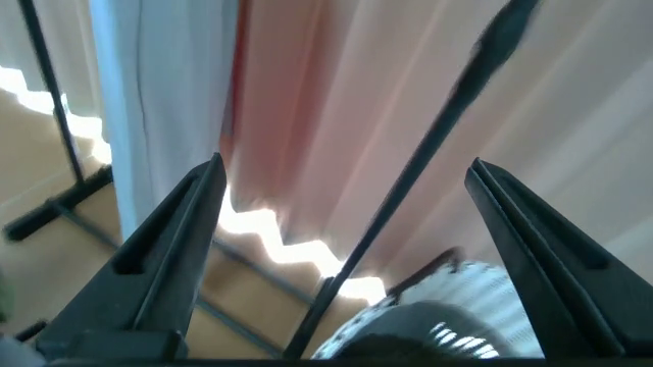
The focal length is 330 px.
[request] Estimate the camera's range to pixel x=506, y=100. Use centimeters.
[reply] About 47.8 cm
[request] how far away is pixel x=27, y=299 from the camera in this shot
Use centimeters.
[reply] About 70.1 cm
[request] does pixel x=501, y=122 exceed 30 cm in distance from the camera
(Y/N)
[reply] Y
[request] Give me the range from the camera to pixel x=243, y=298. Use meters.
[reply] About 0.830 m
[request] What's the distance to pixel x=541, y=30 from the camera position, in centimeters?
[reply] About 40.9 cm
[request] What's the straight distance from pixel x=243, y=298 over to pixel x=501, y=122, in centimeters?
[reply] About 69.1 cm
